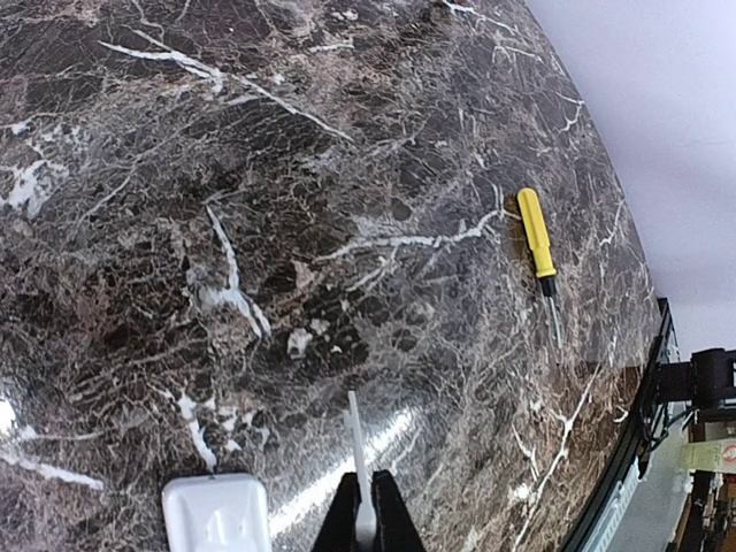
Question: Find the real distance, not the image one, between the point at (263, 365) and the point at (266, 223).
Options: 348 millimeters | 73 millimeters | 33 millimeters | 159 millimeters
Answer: 73 millimeters

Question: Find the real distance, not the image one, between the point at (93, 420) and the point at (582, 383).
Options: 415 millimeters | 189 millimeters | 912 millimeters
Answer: 415 millimeters

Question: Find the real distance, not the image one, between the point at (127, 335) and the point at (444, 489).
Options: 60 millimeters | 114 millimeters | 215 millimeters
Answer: 215 millimeters

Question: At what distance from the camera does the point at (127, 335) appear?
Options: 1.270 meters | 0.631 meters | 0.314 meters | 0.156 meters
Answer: 0.156 meters

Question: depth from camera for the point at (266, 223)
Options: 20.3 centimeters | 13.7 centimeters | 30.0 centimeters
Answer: 20.3 centimeters

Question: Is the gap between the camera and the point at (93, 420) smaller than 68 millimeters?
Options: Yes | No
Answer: No

